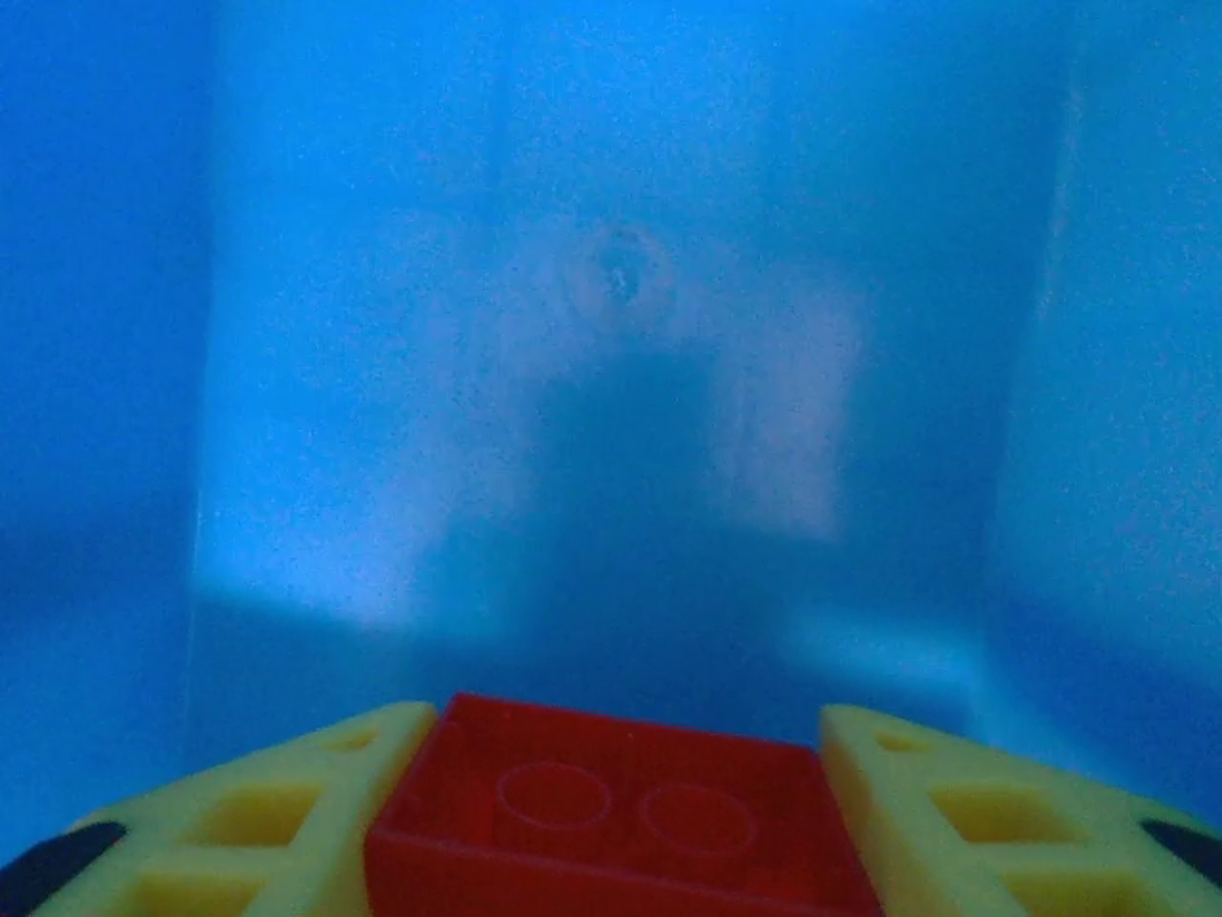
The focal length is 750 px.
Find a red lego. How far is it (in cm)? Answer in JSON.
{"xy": [527, 810], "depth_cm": 8.4}
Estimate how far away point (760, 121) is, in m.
0.110
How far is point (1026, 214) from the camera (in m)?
0.111
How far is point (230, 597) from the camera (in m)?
0.119
